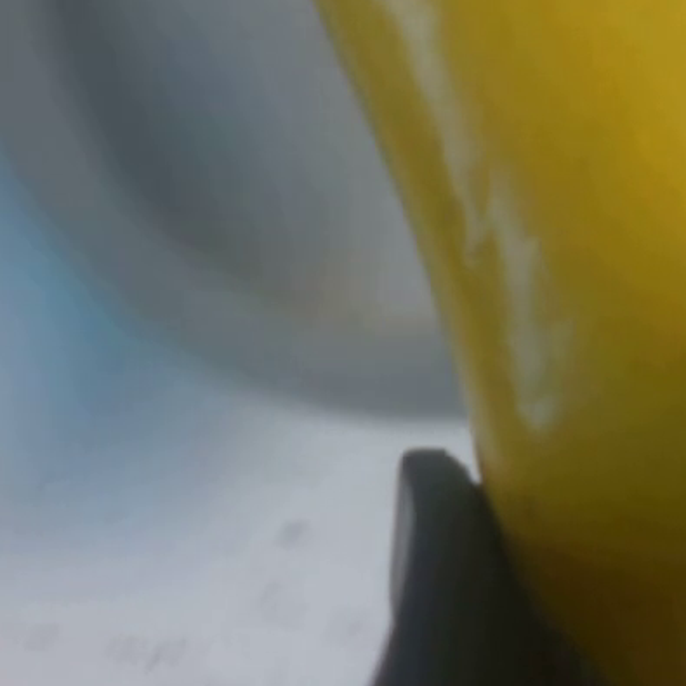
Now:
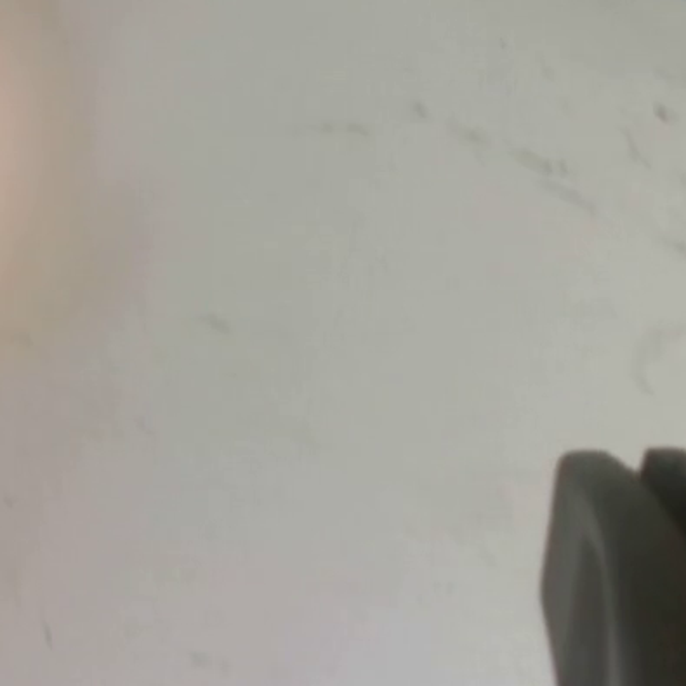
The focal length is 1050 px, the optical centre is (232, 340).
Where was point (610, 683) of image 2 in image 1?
on the gripper
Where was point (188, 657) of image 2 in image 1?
out of view
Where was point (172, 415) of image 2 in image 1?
out of view
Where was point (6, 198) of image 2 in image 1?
out of view
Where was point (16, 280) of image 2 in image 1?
out of view
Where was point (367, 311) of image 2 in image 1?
out of view
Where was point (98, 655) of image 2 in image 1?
out of view
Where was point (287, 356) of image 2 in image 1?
out of view
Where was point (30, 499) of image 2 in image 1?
out of view
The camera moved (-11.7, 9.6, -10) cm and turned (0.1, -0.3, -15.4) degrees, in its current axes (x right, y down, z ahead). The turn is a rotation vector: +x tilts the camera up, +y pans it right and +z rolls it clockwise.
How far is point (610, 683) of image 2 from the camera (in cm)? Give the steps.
Same point in image 1: it moves with the camera, so can't triangulate
Estimated depth ≈ 7.3 cm
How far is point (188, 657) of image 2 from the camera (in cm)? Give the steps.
Same point in image 1: out of view, so can't triangulate
Estimated depth ≈ 33.4 cm
